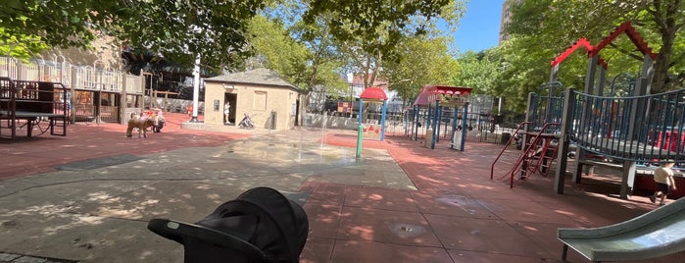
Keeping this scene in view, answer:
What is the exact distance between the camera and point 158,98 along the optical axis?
1651 inches

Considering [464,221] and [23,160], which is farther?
[23,160]

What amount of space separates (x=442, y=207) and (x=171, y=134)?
13117mm

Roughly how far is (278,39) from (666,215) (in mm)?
31232

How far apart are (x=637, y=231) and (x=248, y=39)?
5465 millimetres

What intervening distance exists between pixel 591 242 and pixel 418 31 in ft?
12.9

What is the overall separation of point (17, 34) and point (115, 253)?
4294 millimetres

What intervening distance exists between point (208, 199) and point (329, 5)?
140 inches

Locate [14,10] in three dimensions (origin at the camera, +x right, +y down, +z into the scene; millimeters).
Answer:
(-3535, -1303, 4164)

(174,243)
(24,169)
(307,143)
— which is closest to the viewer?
(174,243)

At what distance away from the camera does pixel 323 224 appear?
5125 mm

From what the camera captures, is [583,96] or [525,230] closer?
[525,230]

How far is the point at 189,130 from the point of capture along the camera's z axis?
19.8 metres

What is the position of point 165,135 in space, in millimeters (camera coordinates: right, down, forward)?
(-7132, 177, 15547)

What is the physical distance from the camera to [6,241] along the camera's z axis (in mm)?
3906

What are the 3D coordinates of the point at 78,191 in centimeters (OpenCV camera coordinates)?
(-405, 93, 594)

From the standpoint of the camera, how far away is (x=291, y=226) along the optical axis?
2.09 metres

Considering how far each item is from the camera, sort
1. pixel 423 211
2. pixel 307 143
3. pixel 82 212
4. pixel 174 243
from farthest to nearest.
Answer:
pixel 307 143 > pixel 423 211 > pixel 82 212 > pixel 174 243

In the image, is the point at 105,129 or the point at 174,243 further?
the point at 105,129

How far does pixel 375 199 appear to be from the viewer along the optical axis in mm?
6723

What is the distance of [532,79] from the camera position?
32219 millimetres

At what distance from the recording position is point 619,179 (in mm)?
11578

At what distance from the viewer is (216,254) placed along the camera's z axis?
71.1 inches
